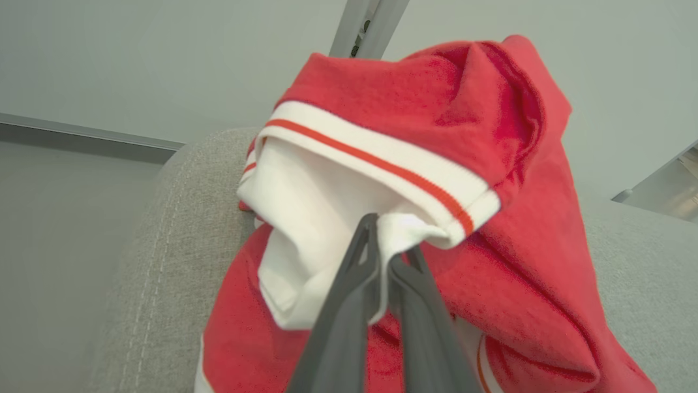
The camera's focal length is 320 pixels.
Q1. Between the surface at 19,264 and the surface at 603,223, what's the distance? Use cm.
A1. 75.0 cm

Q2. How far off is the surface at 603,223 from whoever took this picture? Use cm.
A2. 35.5 cm

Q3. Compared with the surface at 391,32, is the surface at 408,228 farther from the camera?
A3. No

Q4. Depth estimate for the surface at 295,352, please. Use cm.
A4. 11.3 cm

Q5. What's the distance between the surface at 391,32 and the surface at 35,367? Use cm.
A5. 63.3 cm

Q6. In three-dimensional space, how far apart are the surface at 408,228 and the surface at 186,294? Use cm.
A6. 14.1 cm

